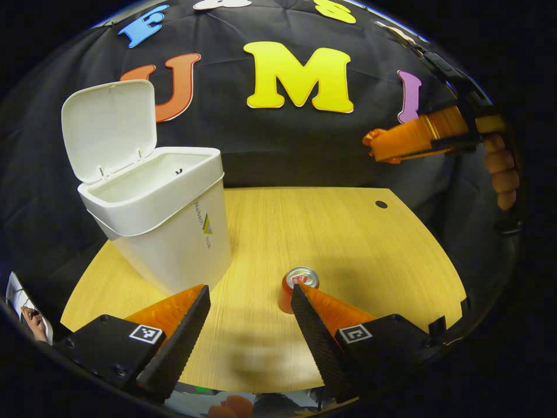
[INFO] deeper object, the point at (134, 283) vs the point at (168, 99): point at (168, 99)
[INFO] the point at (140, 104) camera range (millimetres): 217
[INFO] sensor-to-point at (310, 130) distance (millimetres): 522
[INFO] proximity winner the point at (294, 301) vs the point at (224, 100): point at (294, 301)
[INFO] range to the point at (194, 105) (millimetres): 427
